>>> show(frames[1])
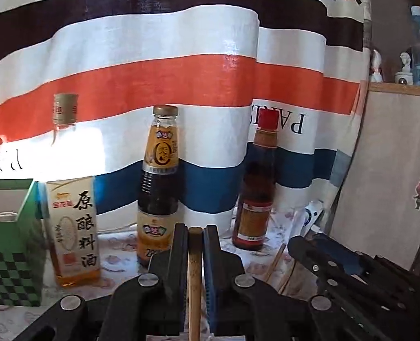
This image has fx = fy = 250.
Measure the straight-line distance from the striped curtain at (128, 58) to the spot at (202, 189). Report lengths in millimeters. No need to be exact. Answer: 197
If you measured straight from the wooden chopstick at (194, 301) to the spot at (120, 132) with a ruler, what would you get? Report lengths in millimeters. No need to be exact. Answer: 258
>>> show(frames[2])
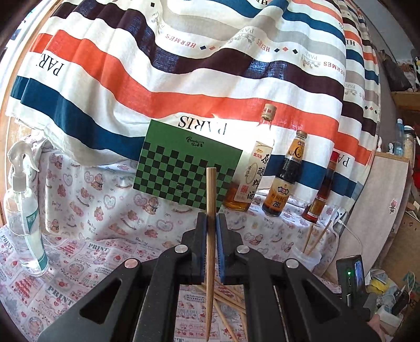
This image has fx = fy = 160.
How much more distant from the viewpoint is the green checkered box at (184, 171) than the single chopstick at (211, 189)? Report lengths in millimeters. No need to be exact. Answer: 170
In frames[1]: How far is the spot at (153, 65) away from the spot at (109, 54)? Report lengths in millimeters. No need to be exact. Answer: 63
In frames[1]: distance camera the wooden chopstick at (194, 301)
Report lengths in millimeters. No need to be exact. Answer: 117
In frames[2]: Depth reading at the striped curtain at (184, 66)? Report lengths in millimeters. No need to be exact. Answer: 334
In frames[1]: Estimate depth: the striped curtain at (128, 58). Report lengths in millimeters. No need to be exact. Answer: 284
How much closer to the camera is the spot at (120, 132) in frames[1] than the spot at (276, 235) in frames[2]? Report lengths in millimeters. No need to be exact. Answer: 68
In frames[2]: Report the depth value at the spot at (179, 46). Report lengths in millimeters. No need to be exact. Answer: 328
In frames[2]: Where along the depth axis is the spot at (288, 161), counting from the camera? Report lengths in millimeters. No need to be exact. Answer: 395
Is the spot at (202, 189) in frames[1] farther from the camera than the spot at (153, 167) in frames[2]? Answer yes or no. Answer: yes
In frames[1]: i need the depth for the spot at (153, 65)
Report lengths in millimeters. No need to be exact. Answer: 308
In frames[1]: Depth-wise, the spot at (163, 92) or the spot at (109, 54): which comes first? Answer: spot at (109, 54)
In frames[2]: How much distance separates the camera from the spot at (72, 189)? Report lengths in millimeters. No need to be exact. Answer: 279
